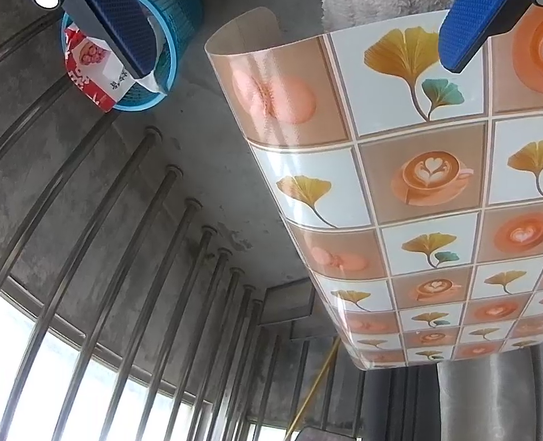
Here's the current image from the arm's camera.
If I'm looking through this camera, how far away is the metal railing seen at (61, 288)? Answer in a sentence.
The distance between the lens and the metal railing seen at (61, 288) is 26.0 inches.

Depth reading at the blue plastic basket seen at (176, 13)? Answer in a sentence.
The depth of the blue plastic basket seen at (176, 13) is 19.7 inches.

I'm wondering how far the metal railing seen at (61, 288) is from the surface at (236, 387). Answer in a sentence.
The Euclidean distance from the surface at (236, 387) to the metal railing seen at (61, 288) measures 41.2 inches.

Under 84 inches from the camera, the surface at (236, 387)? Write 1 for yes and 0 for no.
1

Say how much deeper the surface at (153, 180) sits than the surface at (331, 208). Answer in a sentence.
Subtracting the depth of the surface at (331, 208) from that of the surface at (153, 180) gives 32.0 inches.

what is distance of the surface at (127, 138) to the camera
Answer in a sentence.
The camera sees the surface at (127, 138) at a depth of 39.4 inches.

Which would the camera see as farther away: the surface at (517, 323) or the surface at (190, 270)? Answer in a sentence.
Comparing the surface at (517, 323) with the surface at (190, 270), the object at greater depth is the surface at (190, 270).

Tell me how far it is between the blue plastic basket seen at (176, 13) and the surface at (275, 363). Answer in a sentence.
The blue plastic basket seen at (176, 13) and the surface at (275, 363) sit about 65.2 inches from each other.

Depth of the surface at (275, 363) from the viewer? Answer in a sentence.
The z-distance from the camera to the surface at (275, 363) is 68.0 inches.

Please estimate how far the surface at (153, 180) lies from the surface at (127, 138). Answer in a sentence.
The estimated distance from the surface at (127, 138) to the surface at (153, 180) is 6.7 inches.

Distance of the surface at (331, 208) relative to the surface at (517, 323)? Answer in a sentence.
The straight-line distance between the surface at (517, 323) and the surface at (331, 208) is 16.7 inches.

